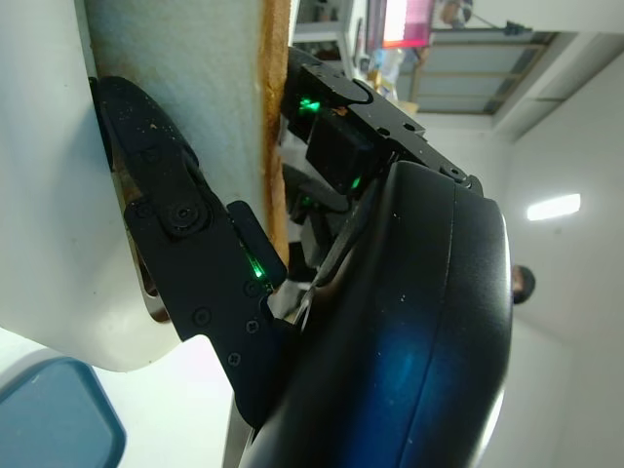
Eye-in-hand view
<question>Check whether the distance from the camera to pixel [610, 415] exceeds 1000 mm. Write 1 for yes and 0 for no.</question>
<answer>1</answer>
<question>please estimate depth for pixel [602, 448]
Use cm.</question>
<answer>approximately 243.2 cm</answer>
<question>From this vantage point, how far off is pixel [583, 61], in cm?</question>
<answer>approximately 309.7 cm</answer>
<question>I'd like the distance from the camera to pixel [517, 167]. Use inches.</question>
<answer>approximately 165.7 in</answer>
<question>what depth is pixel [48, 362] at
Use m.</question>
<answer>approximately 0.222 m</answer>
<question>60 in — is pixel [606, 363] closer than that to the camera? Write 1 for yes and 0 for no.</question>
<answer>0</answer>
